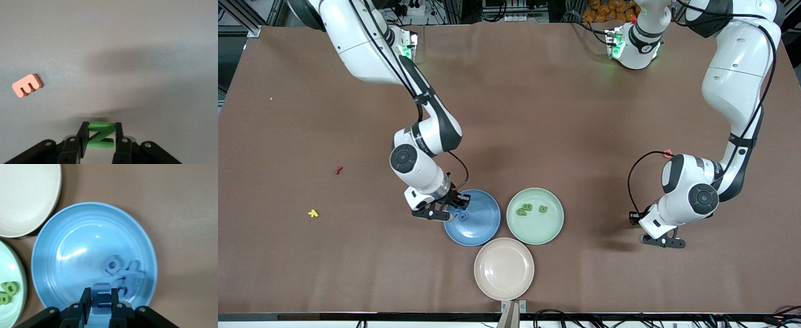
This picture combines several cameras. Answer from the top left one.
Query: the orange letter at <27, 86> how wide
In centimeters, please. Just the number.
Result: 2.0
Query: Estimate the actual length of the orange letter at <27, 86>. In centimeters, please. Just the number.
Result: 3.4
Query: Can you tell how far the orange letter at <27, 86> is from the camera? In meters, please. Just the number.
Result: 0.165
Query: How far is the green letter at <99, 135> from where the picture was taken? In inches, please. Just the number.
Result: 6.0
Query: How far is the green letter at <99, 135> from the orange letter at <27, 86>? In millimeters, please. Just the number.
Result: 109
